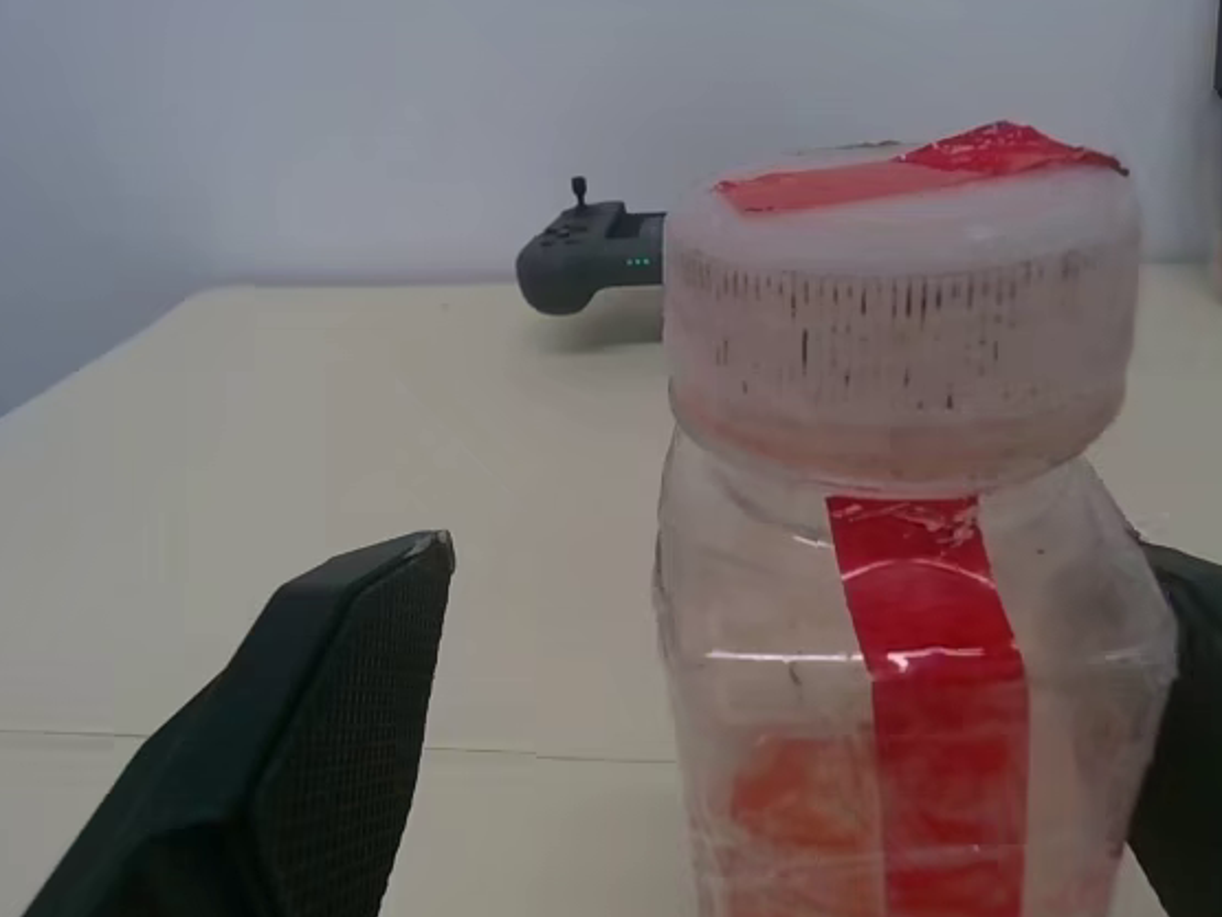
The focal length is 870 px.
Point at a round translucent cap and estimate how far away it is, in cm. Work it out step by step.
Location: (932, 335)
Endpoints: (895, 194), (916, 481)
Apparent span = √((916 - 895)² + (481 - 194)²) = 288 px
Physical span ≈ 2.1 cm
Depth = focal length × physical span / apparent span = 870 × 2.1 / 288 = 6.3 cm
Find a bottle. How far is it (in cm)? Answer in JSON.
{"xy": [913, 432], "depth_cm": 6.4}
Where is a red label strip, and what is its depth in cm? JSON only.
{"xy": [943, 658], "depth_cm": 6.3}
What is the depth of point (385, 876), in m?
0.076
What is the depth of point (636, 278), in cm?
42.5
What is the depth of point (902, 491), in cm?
6.7
